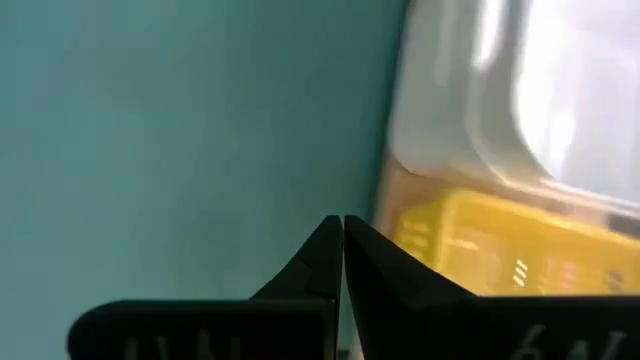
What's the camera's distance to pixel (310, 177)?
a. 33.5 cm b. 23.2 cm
b. 23.2 cm
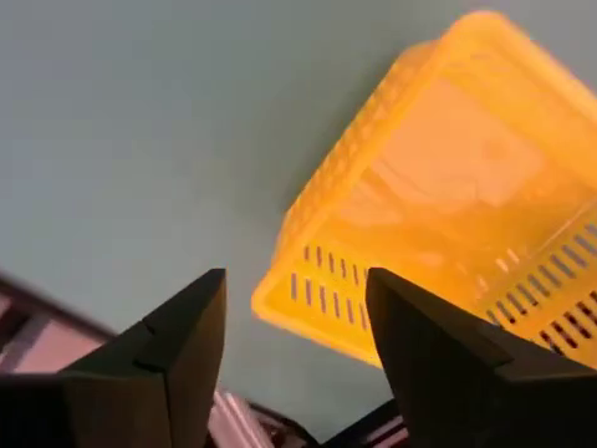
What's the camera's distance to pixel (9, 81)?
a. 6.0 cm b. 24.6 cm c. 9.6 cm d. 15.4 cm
d. 15.4 cm
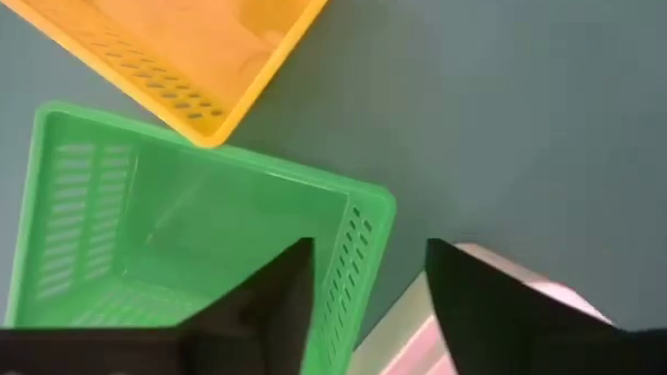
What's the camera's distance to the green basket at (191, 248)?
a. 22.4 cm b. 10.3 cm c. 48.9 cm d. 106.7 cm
a. 22.4 cm
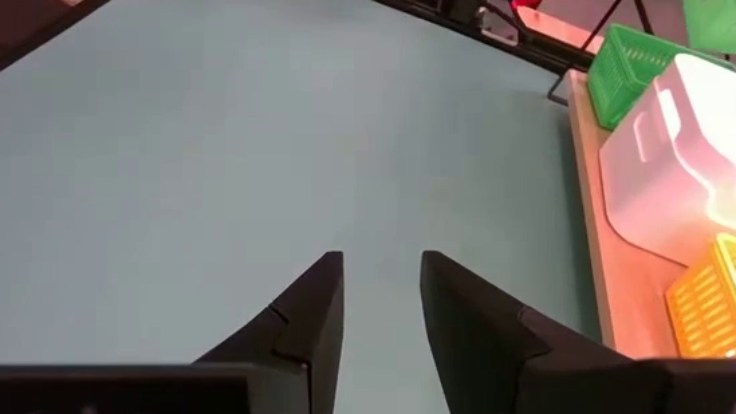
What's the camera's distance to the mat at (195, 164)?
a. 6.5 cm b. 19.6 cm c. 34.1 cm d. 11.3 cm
c. 34.1 cm
